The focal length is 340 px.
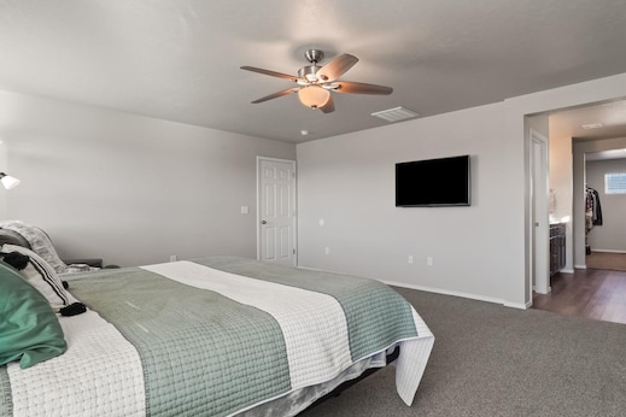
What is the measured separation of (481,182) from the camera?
4.15 metres

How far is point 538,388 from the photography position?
2.05 m

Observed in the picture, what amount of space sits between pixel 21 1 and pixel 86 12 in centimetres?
33

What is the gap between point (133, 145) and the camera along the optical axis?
15.2 ft

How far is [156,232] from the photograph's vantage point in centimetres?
482

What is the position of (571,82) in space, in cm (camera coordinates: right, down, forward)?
(263, -128, 323)

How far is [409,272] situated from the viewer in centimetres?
487

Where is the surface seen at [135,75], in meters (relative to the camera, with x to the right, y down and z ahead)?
(-1.66, -1.26, 3.29)

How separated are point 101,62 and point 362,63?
2242 mm

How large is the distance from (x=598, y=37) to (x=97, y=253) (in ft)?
18.0

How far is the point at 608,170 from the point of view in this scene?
8031 mm

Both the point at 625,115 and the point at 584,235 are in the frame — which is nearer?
the point at 625,115

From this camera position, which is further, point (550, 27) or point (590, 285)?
point (590, 285)

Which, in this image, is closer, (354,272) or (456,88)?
(456,88)

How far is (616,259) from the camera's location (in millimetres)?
6744

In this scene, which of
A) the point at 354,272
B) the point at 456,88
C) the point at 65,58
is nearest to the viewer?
the point at 65,58

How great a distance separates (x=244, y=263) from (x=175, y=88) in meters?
2.05

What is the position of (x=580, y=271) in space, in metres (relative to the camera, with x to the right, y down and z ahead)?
(4.80, 1.13, 5.71)

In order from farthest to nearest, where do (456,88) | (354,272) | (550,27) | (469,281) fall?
(354,272), (469,281), (456,88), (550,27)

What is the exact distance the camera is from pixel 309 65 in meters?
2.76

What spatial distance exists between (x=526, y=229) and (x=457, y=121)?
162 centimetres

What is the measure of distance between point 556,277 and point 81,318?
6307 millimetres

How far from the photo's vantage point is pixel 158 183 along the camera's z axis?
484 cm
